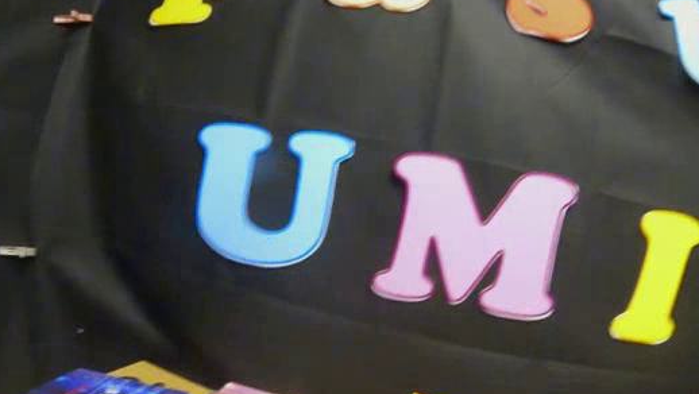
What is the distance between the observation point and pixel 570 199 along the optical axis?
79.4 centimetres

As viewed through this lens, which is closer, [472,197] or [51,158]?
[472,197]

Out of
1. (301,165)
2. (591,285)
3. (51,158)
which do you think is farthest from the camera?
(51,158)

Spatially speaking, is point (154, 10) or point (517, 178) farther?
point (154, 10)

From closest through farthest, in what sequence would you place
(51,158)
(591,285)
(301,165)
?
(591,285), (301,165), (51,158)

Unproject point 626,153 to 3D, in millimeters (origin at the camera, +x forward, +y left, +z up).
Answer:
(780, -572, 111)

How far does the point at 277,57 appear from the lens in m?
0.965

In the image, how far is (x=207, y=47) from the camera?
1019 mm

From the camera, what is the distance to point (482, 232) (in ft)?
2.705

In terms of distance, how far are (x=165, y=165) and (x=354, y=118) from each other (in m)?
0.476

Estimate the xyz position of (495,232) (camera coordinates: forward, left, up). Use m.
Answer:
(0.819, -0.283, -0.075)

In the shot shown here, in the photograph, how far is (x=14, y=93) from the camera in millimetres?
948

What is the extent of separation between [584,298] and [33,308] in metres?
1.387

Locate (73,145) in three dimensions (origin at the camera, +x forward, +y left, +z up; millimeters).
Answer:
(1074, 773, 182)

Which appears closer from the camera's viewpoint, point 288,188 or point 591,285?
point 591,285

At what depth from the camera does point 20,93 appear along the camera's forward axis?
969mm

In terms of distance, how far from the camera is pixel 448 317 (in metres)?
0.819

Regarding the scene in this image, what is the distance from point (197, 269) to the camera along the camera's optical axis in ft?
3.158

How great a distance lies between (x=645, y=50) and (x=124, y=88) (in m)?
1.307

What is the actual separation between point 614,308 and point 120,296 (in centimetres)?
118.9

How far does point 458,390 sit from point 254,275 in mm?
513

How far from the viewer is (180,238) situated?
982mm

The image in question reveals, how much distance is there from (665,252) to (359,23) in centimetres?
86.6
